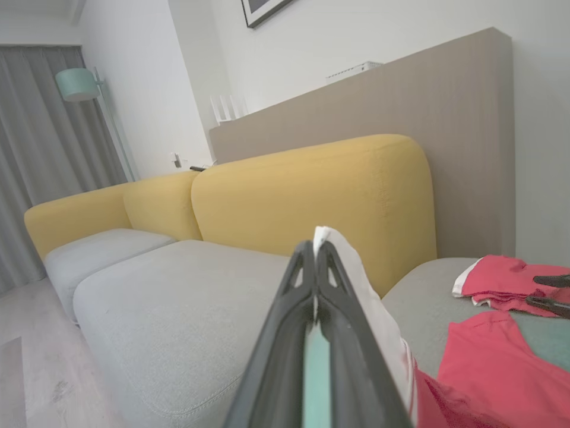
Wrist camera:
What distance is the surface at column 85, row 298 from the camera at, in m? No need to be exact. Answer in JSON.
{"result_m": 1.1}
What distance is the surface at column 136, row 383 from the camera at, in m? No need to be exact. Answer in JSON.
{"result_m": 0.5}
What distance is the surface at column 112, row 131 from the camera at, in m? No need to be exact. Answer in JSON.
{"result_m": 3.1}
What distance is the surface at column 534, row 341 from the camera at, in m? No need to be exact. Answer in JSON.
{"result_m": 0.3}
